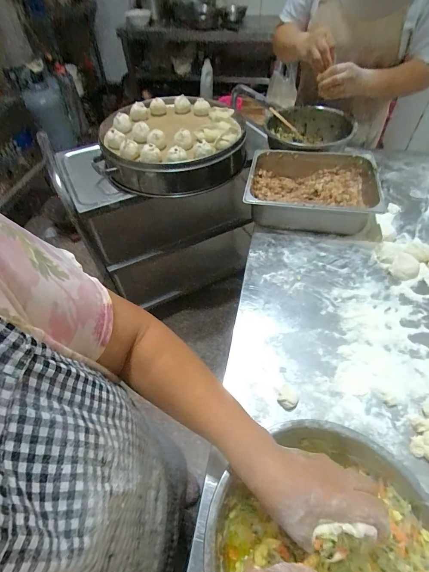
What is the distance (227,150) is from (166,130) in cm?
27.9

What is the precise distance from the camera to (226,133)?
2.960 feet

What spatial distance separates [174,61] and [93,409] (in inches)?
91.29

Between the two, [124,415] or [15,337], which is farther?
[124,415]

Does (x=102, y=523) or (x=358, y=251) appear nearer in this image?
(x=102, y=523)

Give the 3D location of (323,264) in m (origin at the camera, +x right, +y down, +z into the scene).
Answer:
(0.250, -0.050, 0.670)

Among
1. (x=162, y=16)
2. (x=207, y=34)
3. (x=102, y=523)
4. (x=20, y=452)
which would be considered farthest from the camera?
(x=162, y=16)

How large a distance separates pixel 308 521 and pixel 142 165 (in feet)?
2.844

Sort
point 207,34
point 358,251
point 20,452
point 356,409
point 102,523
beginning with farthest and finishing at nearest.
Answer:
point 207,34 > point 358,251 > point 356,409 > point 102,523 > point 20,452

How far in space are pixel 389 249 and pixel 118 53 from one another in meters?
2.586

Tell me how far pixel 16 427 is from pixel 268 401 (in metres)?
0.394

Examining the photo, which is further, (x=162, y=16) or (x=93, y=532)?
(x=162, y=16)

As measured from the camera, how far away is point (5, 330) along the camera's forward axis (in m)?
0.183

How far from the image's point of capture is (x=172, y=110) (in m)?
1.072

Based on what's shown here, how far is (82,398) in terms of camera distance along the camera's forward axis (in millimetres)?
232

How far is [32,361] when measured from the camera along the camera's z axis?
0.197 metres

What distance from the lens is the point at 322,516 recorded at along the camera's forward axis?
26.5 centimetres

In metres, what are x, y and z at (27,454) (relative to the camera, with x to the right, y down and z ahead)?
(-0.115, 0.104, 0.178)

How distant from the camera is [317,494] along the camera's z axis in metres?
0.271

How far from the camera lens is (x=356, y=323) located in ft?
1.872

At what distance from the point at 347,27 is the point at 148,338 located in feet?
2.197

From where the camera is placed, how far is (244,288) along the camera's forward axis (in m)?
0.646

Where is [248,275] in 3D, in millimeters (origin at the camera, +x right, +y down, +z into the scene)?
(77, -24, 666)
